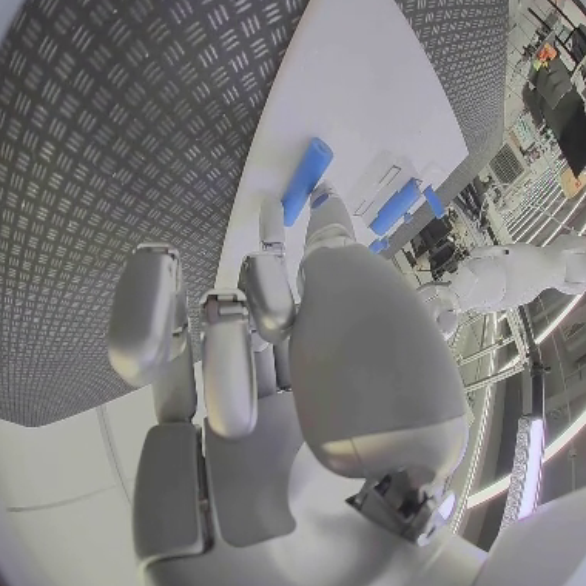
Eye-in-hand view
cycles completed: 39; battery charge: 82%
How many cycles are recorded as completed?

A total of 39 cycles are recorded as completed.

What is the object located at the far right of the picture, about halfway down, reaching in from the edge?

A white robotic arm

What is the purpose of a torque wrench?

A torque wrench is used to tighten a fastener to a specified torque.

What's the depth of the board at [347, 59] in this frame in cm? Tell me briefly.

It's about 6.9 centimetres away.

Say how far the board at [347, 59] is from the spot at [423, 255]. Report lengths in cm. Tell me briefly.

Approximately 214.2 centimetres.

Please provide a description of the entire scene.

A grey robotic hand reaches toward a blue cylindrical object on a white surface, with further blue pieces lying nearby. A dark textured surface with a pattern of light dashes surrounds the white area. A white robotic arm and a cluttered indoor workspace with bright strip lights appear on the right.

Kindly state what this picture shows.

The picture shows a wide-angle view of a grey robotic hand with its fingertips at a blue cylinder on a white surface in an indoor workspace.

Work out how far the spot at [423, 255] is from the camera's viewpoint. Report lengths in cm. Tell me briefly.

I'd say 178.7 centimetres.

